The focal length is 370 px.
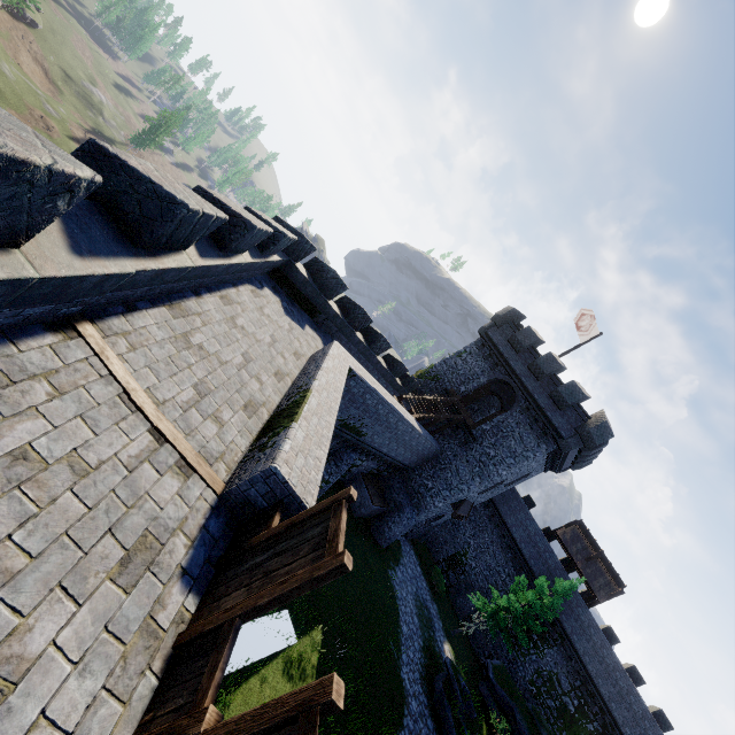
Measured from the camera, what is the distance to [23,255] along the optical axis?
314cm

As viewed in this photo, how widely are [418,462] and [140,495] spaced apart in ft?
78.5

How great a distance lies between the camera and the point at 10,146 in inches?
88.4

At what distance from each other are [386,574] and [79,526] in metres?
23.4

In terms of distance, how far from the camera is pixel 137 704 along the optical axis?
10.2 feet

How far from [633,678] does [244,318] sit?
43.9 m

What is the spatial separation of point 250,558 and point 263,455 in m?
1.64

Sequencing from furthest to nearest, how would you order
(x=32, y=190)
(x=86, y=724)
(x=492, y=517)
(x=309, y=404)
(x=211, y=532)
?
(x=492, y=517) → (x=309, y=404) → (x=211, y=532) → (x=86, y=724) → (x=32, y=190)

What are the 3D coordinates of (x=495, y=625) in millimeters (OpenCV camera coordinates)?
(9174, 18471, 26328)

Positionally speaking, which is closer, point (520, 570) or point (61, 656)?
point (61, 656)

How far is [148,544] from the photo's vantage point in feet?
13.0

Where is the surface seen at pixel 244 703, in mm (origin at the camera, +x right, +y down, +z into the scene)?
(-3690, 10040, 10984)

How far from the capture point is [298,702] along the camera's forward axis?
7.79ft

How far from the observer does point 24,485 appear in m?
3.22

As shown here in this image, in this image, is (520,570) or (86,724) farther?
(520,570)

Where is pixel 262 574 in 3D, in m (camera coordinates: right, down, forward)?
(-1.13, 2.23, 3.95)

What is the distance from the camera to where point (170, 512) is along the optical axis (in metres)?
4.39

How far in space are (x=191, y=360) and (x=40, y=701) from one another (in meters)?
4.62

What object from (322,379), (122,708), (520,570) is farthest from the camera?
(520,570)

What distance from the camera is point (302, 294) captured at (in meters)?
15.0

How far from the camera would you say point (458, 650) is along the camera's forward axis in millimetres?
28219

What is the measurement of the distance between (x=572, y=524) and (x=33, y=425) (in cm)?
4067

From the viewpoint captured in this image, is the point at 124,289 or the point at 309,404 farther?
the point at 309,404
